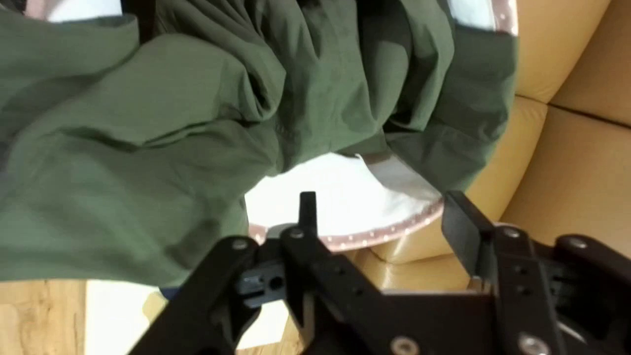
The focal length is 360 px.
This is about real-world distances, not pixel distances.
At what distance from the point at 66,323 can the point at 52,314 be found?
0.200 ft

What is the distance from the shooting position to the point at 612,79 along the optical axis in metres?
1.054

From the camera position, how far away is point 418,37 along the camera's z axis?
333 millimetres

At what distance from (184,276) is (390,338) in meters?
0.210

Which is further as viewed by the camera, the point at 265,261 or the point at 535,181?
the point at 535,181

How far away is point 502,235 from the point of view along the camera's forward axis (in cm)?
12.3

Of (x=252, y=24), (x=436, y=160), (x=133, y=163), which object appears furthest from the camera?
(x=436, y=160)

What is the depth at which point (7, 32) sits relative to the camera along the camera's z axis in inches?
6.20

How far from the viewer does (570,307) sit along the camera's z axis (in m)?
0.117

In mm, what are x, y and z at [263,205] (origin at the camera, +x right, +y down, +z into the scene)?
(-53, 26, 354)

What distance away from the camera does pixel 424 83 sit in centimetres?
37.2

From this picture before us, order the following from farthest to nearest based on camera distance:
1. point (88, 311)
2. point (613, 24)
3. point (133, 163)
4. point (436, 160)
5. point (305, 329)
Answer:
point (613, 24)
point (88, 311)
point (436, 160)
point (133, 163)
point (305, 329)

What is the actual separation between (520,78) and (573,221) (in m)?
0.499

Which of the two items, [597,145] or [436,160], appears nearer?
[436,160]

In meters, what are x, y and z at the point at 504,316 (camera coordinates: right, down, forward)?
(0.040, 0.030, 0.077)

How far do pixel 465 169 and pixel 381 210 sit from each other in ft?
0.345

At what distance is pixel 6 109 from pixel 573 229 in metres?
1.392

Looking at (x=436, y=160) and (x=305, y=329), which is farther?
(x=436, y=160)

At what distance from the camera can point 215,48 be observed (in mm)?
236

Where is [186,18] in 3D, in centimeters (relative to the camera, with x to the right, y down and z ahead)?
(-8.9, -10.8, 24.5)

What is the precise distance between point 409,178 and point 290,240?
366mm

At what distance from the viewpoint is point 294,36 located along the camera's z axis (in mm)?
295

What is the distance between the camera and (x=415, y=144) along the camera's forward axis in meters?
0.434
